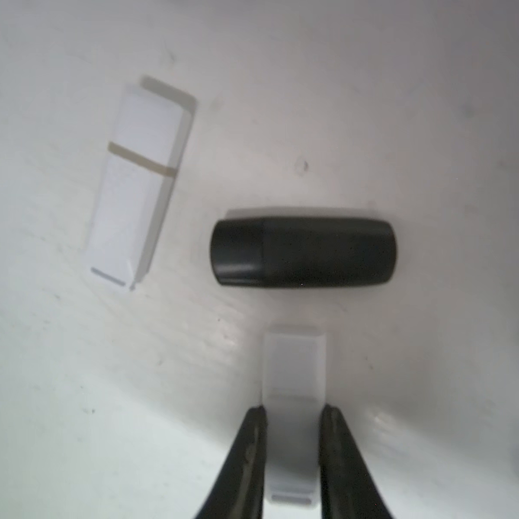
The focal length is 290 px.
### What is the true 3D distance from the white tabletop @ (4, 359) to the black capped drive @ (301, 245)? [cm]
~10.8 centimeters

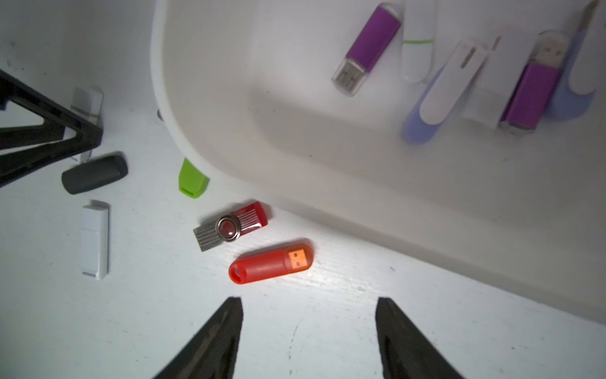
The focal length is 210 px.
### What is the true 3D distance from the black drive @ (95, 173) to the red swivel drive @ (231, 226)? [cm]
~11.5 centimeters

